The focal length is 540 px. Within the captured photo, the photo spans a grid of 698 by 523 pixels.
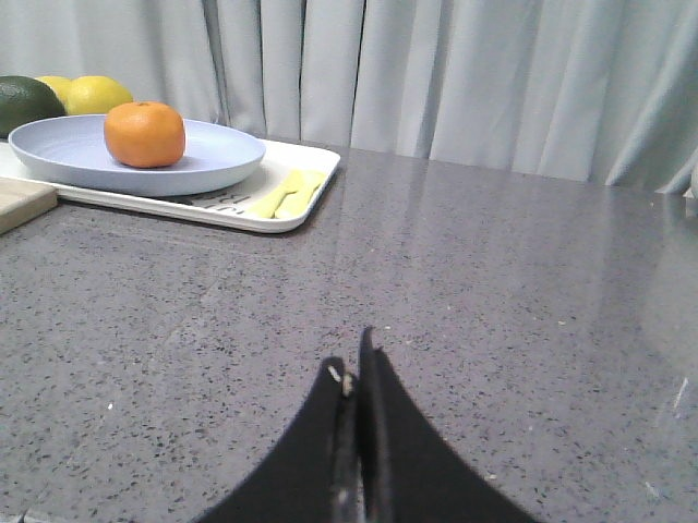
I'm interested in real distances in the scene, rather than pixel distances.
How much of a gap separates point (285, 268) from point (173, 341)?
4.35 inches

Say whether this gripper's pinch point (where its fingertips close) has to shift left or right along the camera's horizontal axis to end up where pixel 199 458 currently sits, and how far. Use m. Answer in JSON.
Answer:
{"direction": "left", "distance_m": 0.061}

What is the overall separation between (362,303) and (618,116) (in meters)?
0.529

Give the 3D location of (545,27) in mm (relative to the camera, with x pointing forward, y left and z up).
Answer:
(665, -246, 272)

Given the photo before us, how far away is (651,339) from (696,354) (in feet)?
0.083

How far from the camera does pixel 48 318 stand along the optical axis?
28.9 centimetres

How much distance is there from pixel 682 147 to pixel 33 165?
2.409ft

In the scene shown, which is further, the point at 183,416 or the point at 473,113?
the point at 473,113

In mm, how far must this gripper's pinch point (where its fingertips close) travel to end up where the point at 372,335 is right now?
194

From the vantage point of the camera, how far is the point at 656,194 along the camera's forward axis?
693 millimetres

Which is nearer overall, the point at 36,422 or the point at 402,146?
the point at 36,422

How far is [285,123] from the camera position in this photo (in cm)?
76.0

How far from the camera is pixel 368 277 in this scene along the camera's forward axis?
37.8 cm

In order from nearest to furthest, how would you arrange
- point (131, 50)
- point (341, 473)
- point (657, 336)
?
1. point (341, 473)
2. point (657, 336)
3. point (131, 50)

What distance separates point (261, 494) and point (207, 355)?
0.217 meters

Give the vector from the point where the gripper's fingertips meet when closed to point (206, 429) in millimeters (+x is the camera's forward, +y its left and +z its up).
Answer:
(111, 62, -44)

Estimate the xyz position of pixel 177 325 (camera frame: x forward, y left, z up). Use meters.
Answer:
(0.296, 0.092, -0.042)

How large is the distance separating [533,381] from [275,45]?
579 millimetres

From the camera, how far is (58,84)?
59.5 centimetres

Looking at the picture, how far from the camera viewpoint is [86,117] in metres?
0.570

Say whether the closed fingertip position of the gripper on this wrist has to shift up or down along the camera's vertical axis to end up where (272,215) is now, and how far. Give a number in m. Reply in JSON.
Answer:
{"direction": "up", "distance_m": 0.060}

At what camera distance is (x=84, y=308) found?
0.301 metres

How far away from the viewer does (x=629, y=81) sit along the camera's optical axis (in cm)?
67.3

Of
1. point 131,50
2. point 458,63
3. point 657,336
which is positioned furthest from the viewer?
point 131,50

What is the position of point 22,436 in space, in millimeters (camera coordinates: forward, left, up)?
(214, 128, -74)

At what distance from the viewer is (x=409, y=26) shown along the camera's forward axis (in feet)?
2.287

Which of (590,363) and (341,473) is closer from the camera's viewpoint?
(341,473)
